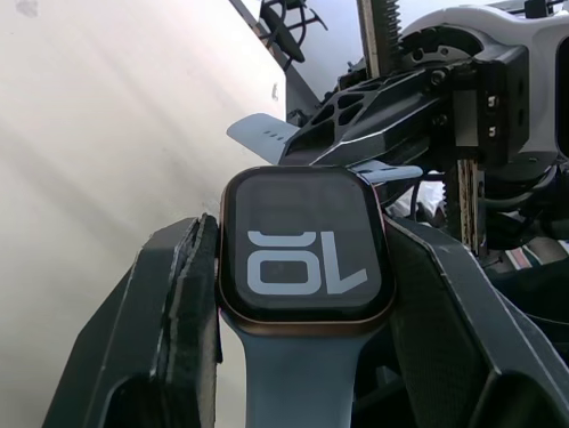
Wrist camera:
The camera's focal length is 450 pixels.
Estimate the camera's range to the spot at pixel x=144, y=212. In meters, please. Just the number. 0.245
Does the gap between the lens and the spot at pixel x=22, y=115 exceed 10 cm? Yes
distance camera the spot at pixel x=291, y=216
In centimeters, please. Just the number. 9.6
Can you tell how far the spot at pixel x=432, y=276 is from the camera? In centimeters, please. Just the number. 7.3
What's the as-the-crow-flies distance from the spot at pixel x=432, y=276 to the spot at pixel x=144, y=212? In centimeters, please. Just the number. 19.9
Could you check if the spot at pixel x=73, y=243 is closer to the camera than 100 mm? No
